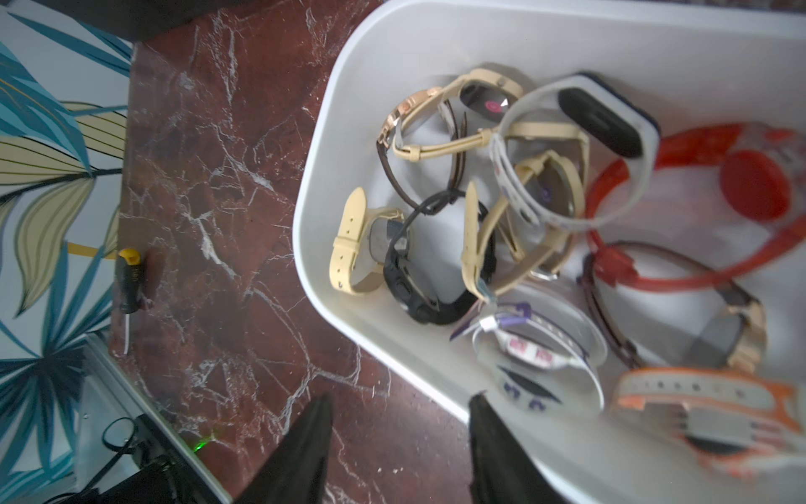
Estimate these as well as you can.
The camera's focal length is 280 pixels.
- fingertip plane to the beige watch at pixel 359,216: 89 millimeters.
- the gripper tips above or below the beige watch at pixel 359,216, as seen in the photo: Below.
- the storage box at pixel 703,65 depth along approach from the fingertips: 54 millimeters.
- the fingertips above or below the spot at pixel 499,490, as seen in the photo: Above.
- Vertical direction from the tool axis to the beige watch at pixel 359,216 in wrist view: Up.
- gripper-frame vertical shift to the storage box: 97 millimeters up.
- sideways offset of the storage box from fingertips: 108 millimeters to the right.
